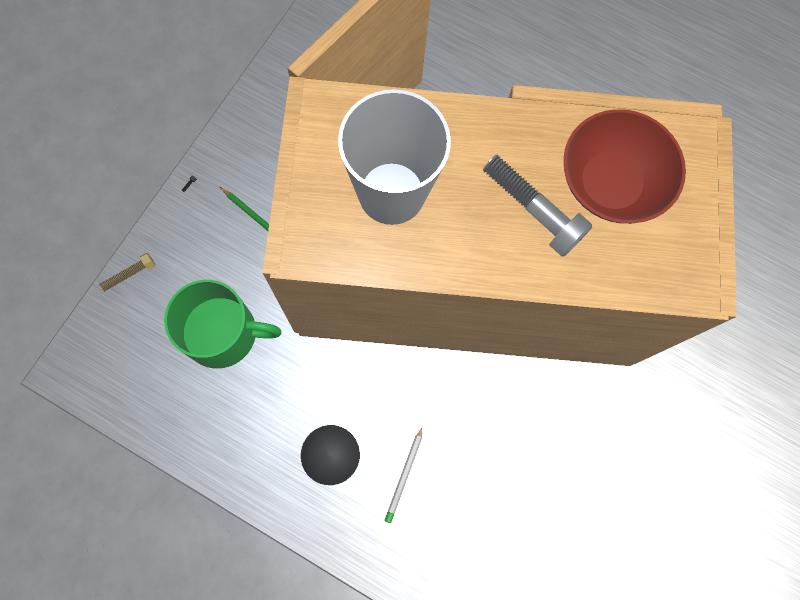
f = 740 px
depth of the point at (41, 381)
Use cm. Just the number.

87.2

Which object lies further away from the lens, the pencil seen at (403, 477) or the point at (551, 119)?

pencil seen at (403, 477)

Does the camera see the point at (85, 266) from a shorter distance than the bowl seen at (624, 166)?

No

